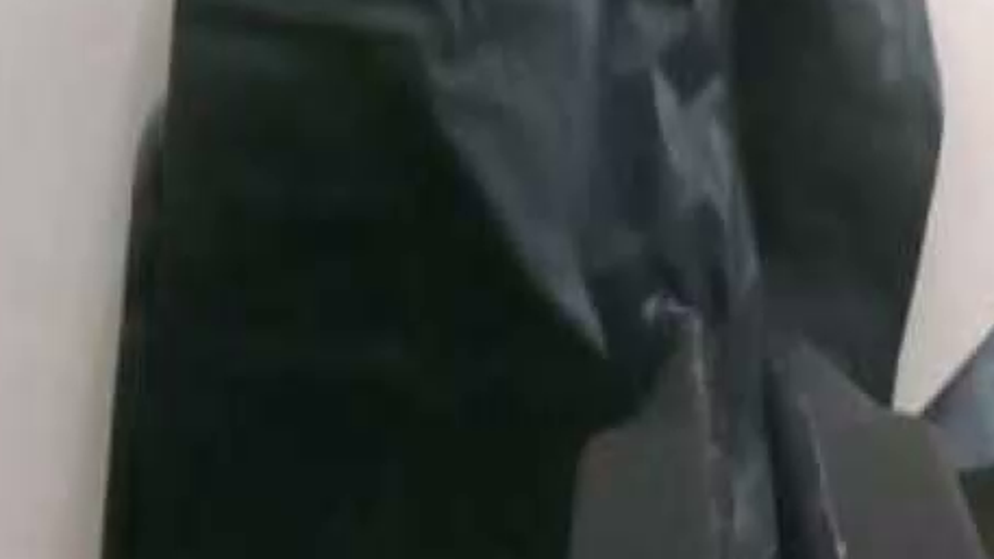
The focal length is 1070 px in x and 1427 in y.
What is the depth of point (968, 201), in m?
0.489
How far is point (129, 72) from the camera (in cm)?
34.5
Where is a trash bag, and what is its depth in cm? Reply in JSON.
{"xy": [557, 75], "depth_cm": 32.3}
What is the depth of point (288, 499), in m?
0.326
